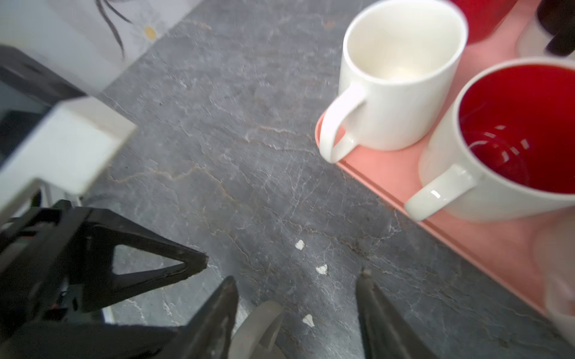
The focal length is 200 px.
Up-down offset from the TCP line to the mug at (406, 38), per the wrist camera?
Answer: 10.6 cm up
How far ahead of your fingertips is the pink tray at (496, 246), counting only the way the gripper faces?
Answer: 5.6 cm
does the gripper need to shift left to line up with the mug at (406, 38)
Answer yes or no.
Answer: no
Is the pink tray at (496, 246) on the gripper's right or left side?
Answer: right
The mug at (406, 38): how far in front of the fingers, along the direction the hand points?
Answer: 14.0 cm
